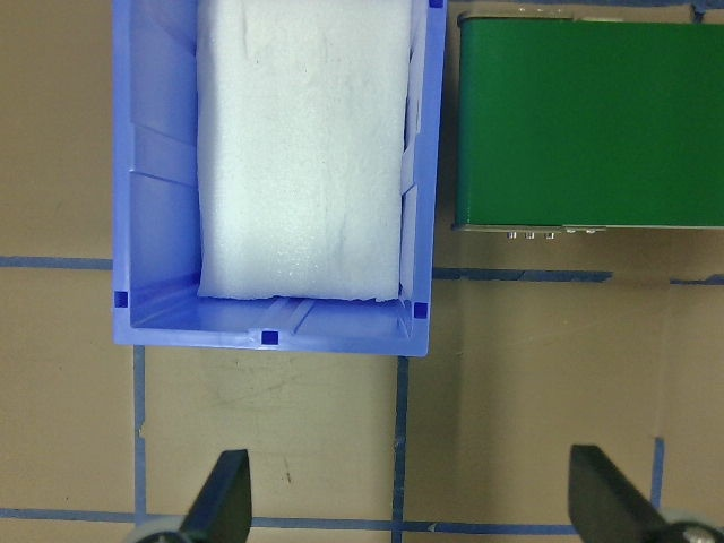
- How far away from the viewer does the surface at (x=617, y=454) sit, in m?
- 0.484 metres
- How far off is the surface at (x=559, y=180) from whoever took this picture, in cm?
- 38.8 centimetres
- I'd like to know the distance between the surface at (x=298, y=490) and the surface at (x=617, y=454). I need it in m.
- 0.297 metres
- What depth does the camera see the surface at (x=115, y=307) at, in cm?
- 33.4 centimetres
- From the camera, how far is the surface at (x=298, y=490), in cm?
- 48.7 centimetres
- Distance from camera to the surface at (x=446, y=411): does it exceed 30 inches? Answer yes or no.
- no
